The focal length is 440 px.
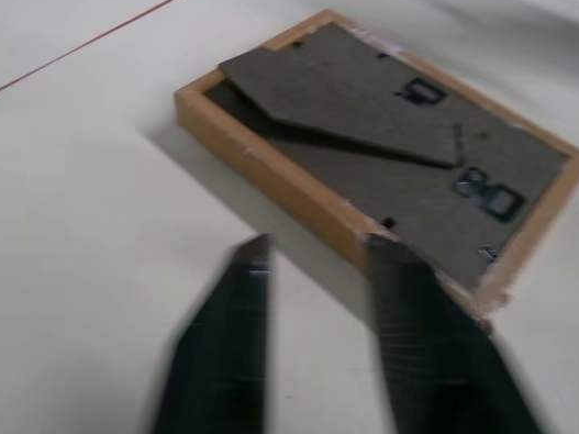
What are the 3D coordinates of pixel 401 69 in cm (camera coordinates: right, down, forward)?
(5.8, -7.7, 22.7)

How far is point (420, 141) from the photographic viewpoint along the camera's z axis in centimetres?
19.6

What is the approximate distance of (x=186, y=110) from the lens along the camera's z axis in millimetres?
201

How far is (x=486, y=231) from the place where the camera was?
0.578ft

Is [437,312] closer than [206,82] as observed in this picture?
Yes

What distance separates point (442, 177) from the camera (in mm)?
189

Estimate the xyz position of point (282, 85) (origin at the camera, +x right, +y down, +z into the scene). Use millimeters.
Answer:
(-3, -61, 200)

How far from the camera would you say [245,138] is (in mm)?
187

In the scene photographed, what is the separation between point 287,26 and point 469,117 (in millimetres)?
137

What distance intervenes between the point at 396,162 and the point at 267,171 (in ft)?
0.184

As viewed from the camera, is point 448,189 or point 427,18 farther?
point 427,18

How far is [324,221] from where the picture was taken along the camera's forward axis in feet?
0.584

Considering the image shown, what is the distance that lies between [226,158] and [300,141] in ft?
0.120

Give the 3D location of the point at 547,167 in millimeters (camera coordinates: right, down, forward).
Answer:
(118, -23, 200)

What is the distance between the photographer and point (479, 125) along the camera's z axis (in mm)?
210

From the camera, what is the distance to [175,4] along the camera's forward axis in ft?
0.934

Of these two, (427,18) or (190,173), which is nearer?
(190,173)

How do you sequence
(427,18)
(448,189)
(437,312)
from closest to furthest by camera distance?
(437,312) → (448,189) → (427,18)

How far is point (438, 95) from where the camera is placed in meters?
0.219

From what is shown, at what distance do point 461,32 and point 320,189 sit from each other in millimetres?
201

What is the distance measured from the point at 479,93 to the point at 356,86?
6.5 cm

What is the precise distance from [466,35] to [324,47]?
0.423ft

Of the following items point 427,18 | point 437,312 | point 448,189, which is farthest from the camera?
point 427,18
